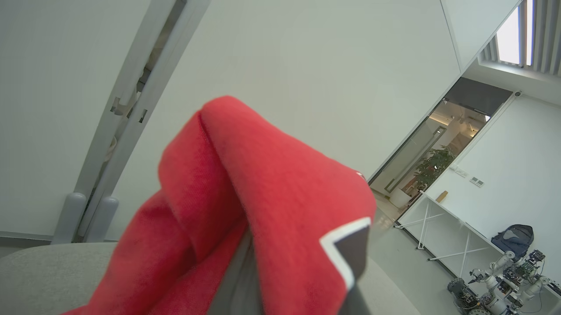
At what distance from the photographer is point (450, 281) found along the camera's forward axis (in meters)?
2.68

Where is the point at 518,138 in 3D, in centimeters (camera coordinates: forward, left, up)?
(294.9, -342.5, 25.5)

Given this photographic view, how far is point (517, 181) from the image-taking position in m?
2.81

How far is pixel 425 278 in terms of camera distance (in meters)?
2.58

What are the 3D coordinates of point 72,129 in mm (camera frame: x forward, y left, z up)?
(446, 447, 57)

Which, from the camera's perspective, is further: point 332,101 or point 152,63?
point 332,101

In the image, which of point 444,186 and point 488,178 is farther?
point 444,186

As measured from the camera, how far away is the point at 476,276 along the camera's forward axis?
254.1cm

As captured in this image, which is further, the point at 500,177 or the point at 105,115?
the point at 500,177

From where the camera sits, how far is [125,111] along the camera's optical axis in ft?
1.56

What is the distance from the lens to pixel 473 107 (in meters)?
3.52

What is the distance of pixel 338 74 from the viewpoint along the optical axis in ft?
2.17

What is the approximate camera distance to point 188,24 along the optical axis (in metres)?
0.44

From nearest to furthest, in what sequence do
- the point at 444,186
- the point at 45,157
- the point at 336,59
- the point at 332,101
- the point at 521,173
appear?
the point at 45,157 → the point at 336,59 → the point at 332,101 → the point at 521,173 → the point at 444,186

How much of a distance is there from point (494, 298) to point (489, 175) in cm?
173.9

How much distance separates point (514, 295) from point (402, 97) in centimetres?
302.2

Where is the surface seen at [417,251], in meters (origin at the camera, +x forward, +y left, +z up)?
(3.251, -2.103, -1.464)

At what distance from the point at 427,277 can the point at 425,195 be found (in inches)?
56.88

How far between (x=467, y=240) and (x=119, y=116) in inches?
165.03

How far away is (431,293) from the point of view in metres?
2.34

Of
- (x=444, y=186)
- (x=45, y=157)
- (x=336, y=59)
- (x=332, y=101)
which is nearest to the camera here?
(x=45, y=157)

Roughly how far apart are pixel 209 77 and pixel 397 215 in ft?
15.60

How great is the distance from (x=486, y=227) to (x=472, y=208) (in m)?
0.30
